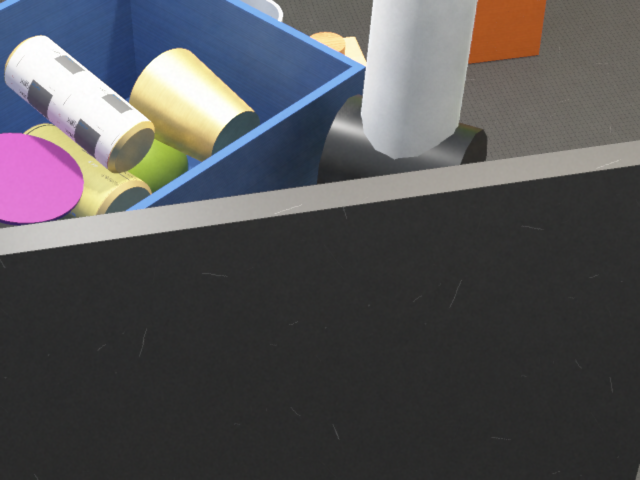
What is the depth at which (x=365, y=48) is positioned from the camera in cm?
287.0

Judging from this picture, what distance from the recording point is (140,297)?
75.1 cm

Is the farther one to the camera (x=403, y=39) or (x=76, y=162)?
(x=76, y=162)

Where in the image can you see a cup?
(190, 105)

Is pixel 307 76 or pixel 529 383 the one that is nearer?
pixel 529 383

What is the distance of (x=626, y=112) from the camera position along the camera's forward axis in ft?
8.934

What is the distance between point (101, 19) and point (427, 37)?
43.5 centimetres

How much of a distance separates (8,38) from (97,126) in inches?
7.19

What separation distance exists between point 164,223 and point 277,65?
0.573 meters

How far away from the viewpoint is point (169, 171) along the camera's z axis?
1283 millimetres

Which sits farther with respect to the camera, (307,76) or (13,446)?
(307,76)

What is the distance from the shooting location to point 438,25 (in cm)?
104.7

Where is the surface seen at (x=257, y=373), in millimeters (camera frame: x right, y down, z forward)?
(-35, 75, 810)

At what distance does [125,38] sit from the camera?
1.411m

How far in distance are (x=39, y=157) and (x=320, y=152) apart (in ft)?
0.770

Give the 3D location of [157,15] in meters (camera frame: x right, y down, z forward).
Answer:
(-0.155, -0.214, 1.372)

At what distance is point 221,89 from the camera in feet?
4.033

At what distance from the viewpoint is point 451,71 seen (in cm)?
107.6
